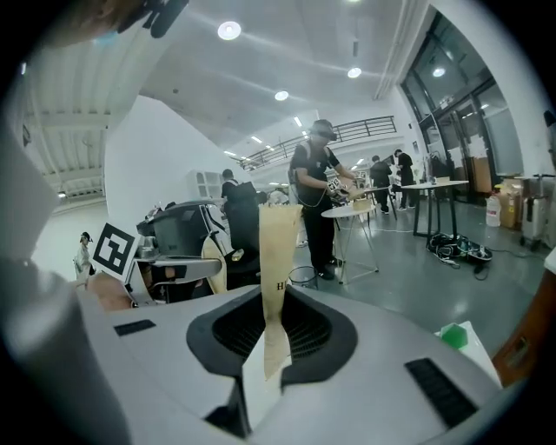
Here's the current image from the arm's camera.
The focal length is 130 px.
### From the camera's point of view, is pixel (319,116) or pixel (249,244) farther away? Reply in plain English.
Pixel (319,116), it's more distant.

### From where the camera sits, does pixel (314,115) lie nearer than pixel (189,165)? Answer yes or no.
no

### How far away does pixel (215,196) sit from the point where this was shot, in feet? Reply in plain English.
9.2 feet from the camera.

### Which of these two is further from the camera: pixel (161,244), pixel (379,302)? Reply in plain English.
It's pixel (161,244).

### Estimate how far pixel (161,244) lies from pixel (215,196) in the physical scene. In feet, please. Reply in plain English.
They're about 6.3 feet apart.

